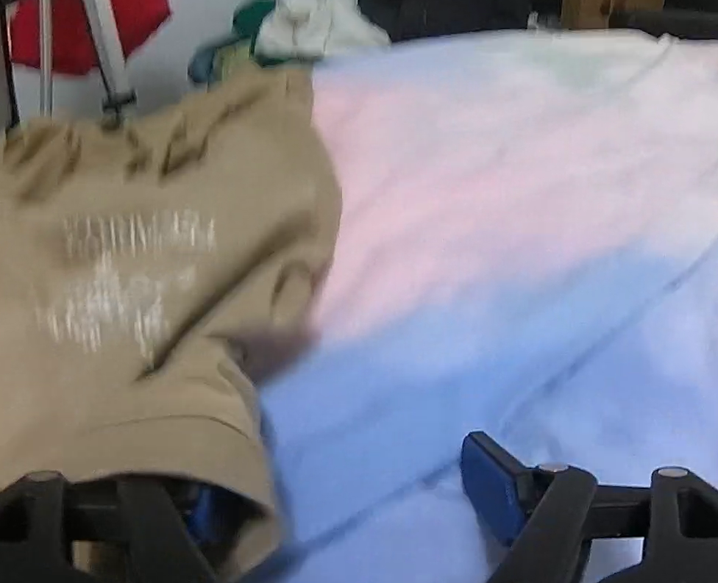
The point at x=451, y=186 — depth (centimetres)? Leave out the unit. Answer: 32
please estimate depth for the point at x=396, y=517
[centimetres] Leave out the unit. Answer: 15
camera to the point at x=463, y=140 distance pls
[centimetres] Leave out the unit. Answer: 38
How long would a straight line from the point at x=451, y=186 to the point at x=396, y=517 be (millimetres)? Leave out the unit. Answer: 221
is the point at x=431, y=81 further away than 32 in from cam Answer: Nope
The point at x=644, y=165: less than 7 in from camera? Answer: Nope
